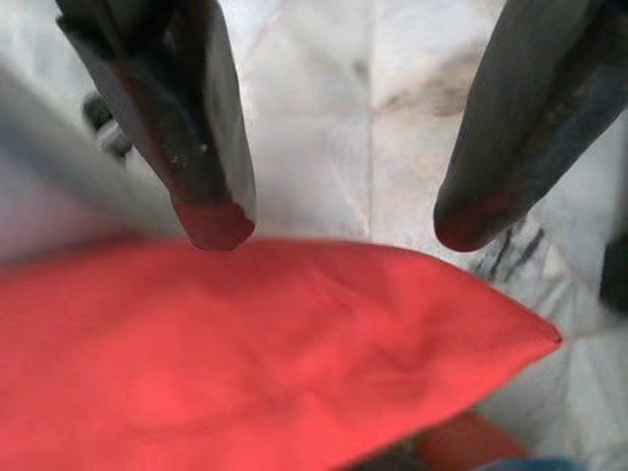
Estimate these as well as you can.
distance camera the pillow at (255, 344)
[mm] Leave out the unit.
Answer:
146
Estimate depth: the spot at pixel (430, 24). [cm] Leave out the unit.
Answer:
60.9
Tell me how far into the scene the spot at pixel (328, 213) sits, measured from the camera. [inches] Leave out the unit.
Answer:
24.9
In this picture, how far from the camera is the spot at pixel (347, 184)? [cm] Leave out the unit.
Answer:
63.0
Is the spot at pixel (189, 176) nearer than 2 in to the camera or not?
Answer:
no
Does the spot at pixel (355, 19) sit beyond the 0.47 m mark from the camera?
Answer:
yes
